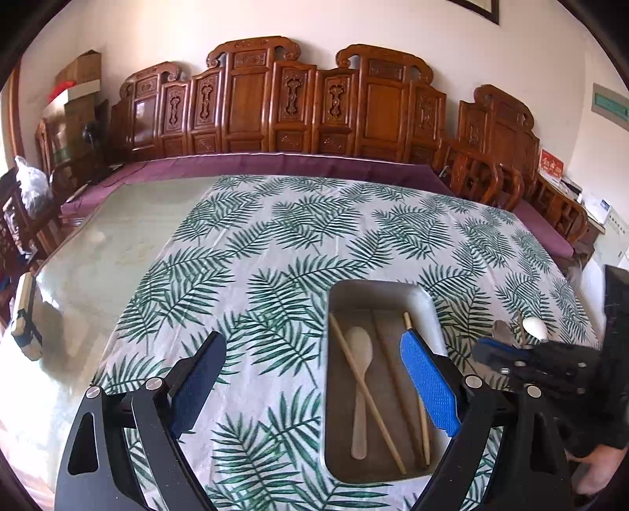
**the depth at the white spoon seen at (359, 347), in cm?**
24 cm

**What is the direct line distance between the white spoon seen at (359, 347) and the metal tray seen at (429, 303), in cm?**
9 cm

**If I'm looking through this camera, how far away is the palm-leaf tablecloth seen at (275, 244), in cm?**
39 cm

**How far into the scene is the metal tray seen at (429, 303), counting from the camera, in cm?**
25 cm

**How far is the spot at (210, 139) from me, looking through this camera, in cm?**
110 cm

